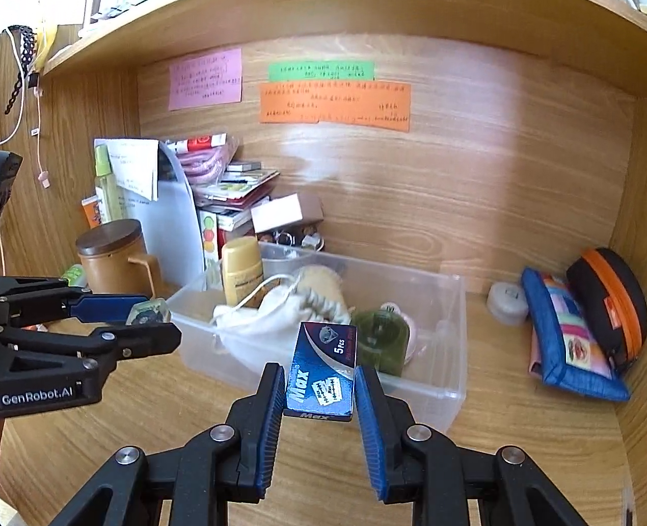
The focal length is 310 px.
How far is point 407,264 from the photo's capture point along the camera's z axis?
0.427 m

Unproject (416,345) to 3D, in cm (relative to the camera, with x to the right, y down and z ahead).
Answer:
(9.9, 8.5, 31.2)

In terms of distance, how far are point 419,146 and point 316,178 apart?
0.145m

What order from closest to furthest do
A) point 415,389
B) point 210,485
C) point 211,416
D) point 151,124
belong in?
point 210,485, point 415,389, point 211,416, point 151,124

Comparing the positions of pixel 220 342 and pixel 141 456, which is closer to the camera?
pixel 141 456

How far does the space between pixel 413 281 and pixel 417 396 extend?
0.154 metres

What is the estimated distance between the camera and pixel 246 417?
0.082 m

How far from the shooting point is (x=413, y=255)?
16.51 inches

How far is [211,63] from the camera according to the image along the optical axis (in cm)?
38.2

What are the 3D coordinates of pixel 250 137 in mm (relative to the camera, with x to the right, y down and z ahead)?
(-104, -184, 422)

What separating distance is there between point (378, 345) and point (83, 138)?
509 millimetres

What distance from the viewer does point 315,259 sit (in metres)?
0.346

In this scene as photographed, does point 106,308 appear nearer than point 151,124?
Yes

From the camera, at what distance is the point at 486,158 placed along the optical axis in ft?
1.099

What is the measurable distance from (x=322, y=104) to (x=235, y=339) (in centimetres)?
31.0

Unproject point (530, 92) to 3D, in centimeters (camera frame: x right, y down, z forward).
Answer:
(24.6, -21.3, 27.7)

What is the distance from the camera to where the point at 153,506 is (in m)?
0.053

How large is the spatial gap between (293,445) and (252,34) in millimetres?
455

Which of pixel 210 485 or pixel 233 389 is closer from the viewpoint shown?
pixel 210 485

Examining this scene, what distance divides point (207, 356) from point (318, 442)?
119 millimetres

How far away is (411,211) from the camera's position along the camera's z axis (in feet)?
1.304

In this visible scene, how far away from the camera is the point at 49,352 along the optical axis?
10.2 cm

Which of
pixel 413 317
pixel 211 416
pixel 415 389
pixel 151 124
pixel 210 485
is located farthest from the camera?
pixel 151 124
